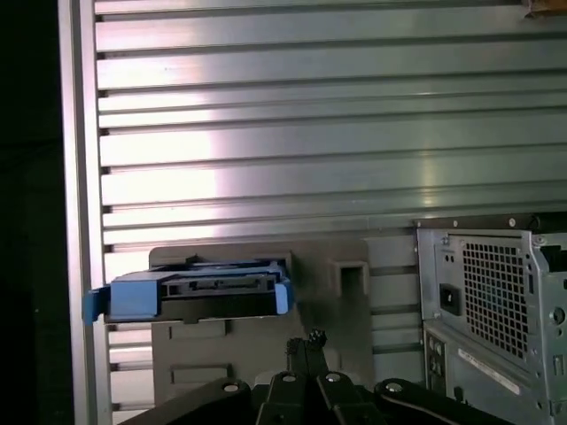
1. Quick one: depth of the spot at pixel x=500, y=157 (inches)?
It's about 14.3 in away.
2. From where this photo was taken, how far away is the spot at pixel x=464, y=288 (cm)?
I'd say 29.0 cm.
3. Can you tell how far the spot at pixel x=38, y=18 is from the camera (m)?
Maybe 1.169 m.
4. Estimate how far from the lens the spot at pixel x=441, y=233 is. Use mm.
Depth: 327 mm.
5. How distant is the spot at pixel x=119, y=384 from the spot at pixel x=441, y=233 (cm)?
Close to 34.9 cm.
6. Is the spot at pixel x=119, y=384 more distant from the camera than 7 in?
Yes.
